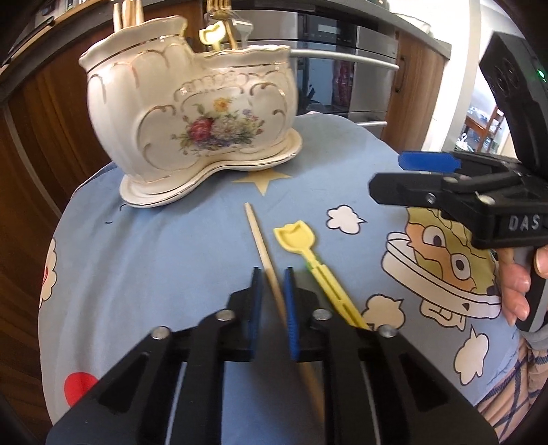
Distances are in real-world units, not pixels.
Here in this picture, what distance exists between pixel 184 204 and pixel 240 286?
3.57 inches

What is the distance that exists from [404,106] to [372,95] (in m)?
0.208

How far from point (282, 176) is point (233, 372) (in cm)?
16.5

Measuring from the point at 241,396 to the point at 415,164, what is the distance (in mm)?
215

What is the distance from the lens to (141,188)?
15.2 cm

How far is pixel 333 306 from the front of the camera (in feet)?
0.370

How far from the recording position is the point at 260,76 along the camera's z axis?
4.74 inches

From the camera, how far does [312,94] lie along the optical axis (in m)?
0.463

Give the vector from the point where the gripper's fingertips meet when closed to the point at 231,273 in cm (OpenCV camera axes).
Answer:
(-2.5, -0.4, -0.1)

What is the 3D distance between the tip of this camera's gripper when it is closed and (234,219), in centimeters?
5.6

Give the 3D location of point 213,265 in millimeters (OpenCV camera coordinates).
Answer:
(-38, 27, 133)

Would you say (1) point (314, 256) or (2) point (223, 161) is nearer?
(1) point (314, 256)

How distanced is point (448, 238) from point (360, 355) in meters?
0.154

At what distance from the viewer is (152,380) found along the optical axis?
0.140 feet

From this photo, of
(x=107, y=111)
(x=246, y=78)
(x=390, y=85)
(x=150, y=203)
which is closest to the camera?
(x=107, y=111)

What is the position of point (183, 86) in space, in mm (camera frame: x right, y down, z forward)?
(-57, -89, 106)

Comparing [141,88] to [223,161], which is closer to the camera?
[141,88]

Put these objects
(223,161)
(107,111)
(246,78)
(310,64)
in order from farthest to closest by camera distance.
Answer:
(310,64)
(223,161)
(246,78)
(107,111)

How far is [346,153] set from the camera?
0.727ft

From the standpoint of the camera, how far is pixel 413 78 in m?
0.516

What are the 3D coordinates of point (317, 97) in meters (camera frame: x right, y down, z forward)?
(0.122, -0.337, 0.476)

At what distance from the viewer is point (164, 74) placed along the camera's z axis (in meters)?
0.092

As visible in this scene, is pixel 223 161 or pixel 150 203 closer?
pixel 150 203

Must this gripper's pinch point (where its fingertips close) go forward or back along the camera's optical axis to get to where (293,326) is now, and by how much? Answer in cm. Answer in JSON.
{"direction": "back", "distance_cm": 5.3}

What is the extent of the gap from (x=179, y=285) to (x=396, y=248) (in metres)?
0.157

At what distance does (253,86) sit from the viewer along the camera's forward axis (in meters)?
0.122

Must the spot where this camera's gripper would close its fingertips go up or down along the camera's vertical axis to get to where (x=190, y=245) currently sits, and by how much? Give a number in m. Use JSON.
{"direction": "up", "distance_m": 0.020}
